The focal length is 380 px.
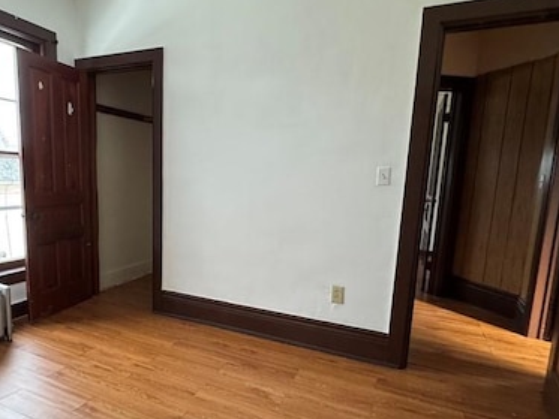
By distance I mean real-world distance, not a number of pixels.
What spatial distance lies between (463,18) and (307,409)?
7.54ft

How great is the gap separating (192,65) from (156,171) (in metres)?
0.86

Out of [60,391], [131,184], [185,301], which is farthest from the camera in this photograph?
[131,184]

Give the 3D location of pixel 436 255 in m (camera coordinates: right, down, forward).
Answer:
(1.55, 0.50, 4.27)

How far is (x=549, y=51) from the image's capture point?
3.57 m

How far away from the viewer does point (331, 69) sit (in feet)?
8.55

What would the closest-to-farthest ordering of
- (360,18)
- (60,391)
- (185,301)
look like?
(60,391)
(360,18)
(185,301)

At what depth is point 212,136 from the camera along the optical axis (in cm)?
289

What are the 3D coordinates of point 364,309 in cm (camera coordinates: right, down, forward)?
(53, 67, 263)

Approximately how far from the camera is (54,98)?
9.43 feet

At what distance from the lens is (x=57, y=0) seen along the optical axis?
305cm

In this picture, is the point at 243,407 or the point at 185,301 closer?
the point at 243,407

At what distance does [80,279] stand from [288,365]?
206 cm

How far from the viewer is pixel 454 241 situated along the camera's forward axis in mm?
4238

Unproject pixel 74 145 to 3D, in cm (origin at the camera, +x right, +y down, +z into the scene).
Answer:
(-180, -55, 309)

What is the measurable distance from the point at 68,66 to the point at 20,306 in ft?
6.73

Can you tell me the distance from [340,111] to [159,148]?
4.64 feet

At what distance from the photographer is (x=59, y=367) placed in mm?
2118

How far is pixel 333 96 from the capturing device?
2.61 m

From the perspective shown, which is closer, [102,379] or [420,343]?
[102,379]

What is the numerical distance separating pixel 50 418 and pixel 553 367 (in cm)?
263

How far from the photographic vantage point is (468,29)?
8.13 ft

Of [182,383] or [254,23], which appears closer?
[182,383]
